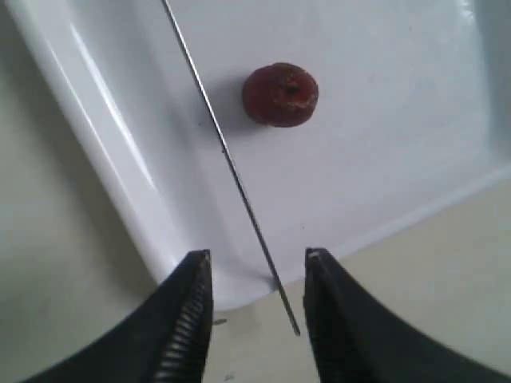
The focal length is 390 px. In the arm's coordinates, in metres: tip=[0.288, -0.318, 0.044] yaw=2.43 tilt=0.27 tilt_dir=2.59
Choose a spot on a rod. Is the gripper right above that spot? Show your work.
Rod: at (185, 48)
Spot straight below the gripper: (224, 208)
Error right in the picture ≈ -0.013 m
Error up in the picture ≈ 0.067 m
Picture right, in the arm's axes = (cos(yaw), sin(yaw)) = (cos(2.43), sin(2.43)) = (-0.757, 0.653)
Picture up, in the arm's axes = (-sin(yaw), cos(yaw)) = (-0.653, -0.757)
Move = error right * picture right + error up * picture up = -0.013 * (-0.757, 0.653) + 0.067 * (-0.653, -0.757) = (-0.034, -0.059) m
Goal = tip + move = (0.288, -0.318) + (-0.034, -0.059) = (0.254, -0.377) m
Length of the move = sqrt((-0.034)^2 + (-0.059)^2) = 0.068 m
Lined up (within 0.02 m)? 0.068 >= 0.02, so no
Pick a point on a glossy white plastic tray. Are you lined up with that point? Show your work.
Glossy white plastic tray: at (407, 135)
Spot straight below the gripper: (224, 208)
Error right in the picture ≈ 0.087 m
Error up in the picture ≈ 0.029 m
Picture right, in the arm's axes = (cos(yaw), sin(yaw)) = (cos(2.43), sin(2.43)) = (-0.757, 0.653)
Picture up, in the arm's axes = (-sin(yaw), cos(yaw)) = (-0.653, -0.757)
Move = error right * picture right + error up * picture up = 0.087 * (-0.757, 0.653) + 0.029 * (-0.653, -0.757) = (-0.085, 0.035) m
Goal = tip + move = (0.288, -0.318) + (-0.085, 0.035) = (0.203, -0.283) m
Length of the move = sqrt((-0.085)^2 + 0.035^2) = 0.092 m
Lined up (within 0.02 m)? 0.092 >= 0.02, so no
